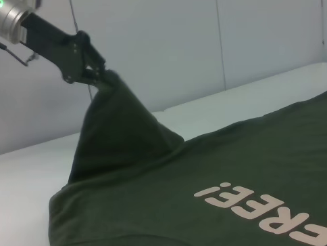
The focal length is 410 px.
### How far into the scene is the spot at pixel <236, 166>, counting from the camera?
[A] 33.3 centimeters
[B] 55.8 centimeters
B

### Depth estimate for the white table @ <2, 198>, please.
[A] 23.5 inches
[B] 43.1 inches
A

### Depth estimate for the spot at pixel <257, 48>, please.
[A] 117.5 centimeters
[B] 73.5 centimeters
A

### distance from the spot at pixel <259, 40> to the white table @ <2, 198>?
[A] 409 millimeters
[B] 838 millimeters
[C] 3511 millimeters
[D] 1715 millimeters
B

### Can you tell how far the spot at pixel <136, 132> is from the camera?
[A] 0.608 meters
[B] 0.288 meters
A

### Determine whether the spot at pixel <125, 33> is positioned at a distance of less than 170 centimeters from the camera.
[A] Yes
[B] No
A

